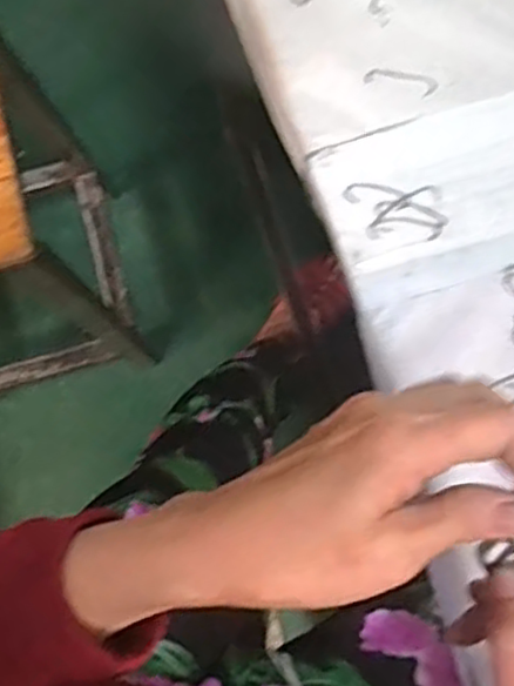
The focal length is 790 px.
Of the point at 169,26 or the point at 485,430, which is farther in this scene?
the point at 169,26

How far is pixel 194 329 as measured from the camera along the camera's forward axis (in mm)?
1249

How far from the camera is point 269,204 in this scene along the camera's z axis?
1202 millimetres

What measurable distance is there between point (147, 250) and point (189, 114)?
22.7 centimetres

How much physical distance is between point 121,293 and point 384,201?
72.3cm

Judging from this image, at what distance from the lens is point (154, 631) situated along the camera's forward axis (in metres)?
0.33

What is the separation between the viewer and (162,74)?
1.45 meters

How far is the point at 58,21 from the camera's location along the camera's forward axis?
142.7cm

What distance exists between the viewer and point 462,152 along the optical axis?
0.46m

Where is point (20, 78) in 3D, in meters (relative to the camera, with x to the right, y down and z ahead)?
(-0.278, -0.312, 0.928)

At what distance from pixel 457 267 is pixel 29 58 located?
3.876ft

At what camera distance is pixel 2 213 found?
0.62 meters

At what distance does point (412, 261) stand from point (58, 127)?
70.8cm

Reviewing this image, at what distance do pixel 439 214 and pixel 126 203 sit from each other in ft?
2.97

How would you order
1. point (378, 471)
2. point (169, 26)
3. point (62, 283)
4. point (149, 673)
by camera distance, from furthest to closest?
1. point (169, 26)
2. point (62, 283)
3. point (149, 673)
4. point (378, 471)

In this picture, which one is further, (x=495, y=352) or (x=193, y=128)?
(x=193, y=128)

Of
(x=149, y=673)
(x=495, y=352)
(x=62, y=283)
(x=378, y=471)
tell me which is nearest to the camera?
(x=378, y=471)

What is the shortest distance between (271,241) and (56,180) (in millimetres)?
329

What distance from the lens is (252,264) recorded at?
122.1 centimetres

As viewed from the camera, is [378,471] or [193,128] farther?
[193,128]

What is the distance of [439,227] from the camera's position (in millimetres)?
453

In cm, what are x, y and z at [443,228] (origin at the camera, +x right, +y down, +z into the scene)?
(10.8, -6.6, 45.2)

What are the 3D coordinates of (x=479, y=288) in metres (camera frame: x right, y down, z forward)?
(0.127, -0.031, 0.448)
